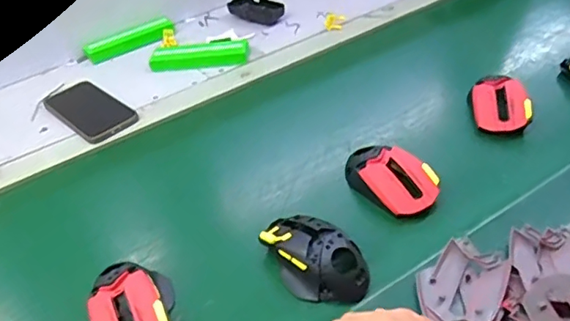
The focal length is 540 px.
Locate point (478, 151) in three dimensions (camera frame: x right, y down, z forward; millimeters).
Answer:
(226, -11, 633)

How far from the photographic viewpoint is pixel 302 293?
49.2 centimetres

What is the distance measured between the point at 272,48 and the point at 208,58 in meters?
0.11

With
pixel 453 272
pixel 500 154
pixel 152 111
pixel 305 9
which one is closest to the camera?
pixel 453 272

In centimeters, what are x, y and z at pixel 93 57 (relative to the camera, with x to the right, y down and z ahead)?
(-31.6, -17.0, 89.2)

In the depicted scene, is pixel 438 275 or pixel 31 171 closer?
pixel 438 275

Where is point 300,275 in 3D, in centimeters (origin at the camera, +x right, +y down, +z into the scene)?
(1.4, 10.5, 49.5)

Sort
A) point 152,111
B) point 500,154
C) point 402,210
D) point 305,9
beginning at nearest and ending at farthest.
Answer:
point 402,210 < point 500,154 < point 152,111 < point 305,9

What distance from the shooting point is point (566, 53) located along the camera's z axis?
76.7 centimetres

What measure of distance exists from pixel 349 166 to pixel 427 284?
0.570ft

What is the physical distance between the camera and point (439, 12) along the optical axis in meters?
0.97

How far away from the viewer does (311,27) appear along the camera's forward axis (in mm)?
897

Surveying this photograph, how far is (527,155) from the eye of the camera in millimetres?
631

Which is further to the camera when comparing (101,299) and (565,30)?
(565,30)

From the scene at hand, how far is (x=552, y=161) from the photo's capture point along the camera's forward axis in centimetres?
63.1

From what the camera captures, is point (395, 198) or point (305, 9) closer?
point (395, 198)

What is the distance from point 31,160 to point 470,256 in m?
0.55

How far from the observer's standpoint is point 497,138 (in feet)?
2.09

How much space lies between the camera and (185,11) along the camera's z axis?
110.2 centimetres

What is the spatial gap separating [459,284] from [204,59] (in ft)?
1.69

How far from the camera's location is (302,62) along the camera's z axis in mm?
776

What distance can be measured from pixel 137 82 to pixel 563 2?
0.98m

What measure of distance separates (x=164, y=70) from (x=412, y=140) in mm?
399
